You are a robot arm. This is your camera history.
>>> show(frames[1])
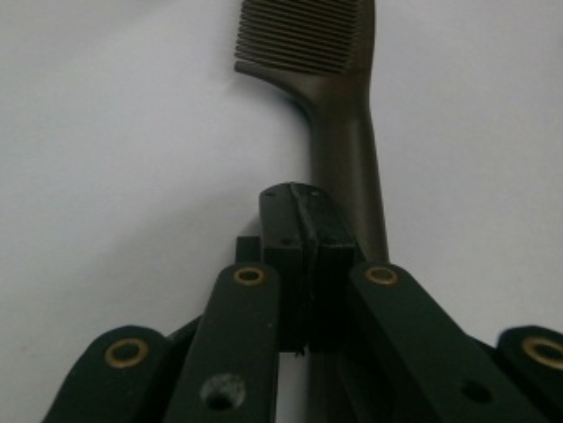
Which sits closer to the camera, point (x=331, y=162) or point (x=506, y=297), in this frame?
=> point (x=331, y=162)
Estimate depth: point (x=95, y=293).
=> 9.0 centimetres
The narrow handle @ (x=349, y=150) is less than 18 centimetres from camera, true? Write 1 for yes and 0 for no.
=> 1
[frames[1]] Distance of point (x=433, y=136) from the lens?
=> 15.2 centimetres
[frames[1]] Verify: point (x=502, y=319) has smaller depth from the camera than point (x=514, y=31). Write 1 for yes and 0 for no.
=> 1
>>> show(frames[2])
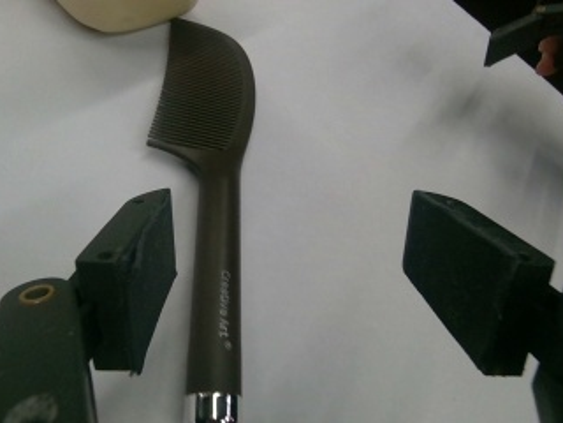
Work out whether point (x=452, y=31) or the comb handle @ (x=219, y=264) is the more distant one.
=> point (x=452, y=31)
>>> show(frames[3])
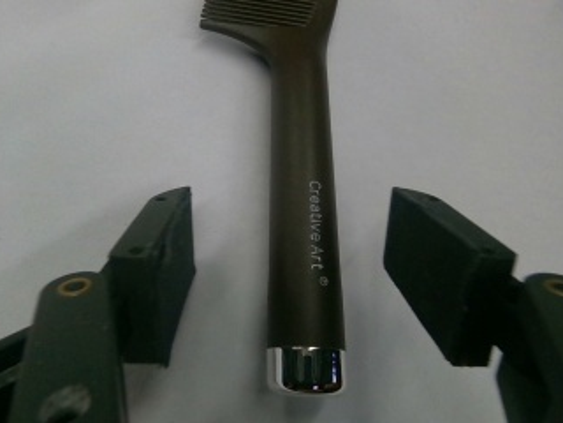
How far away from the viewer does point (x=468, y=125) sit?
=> 16.2 centimetres
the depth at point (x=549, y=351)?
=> 5.5 centimetres
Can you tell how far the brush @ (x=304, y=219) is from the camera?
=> 10.1 centimetres
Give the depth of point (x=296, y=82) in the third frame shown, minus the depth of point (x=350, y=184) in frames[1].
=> 2.5 centimetres
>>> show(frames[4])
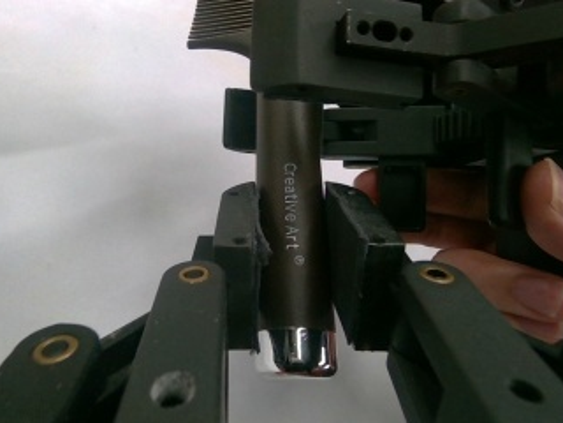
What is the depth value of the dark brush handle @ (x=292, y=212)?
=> 9.7 centimetres
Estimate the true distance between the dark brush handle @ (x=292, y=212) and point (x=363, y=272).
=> 2.7 centimetres
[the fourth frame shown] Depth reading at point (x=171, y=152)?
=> 22.2 centimetres
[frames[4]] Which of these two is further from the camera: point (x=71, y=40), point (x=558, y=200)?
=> point (x=71, y=40)
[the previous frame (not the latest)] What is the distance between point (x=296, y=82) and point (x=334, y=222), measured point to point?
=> 4.9 centimetres
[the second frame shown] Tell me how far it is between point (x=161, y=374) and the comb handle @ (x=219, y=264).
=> 4.4 centimetres
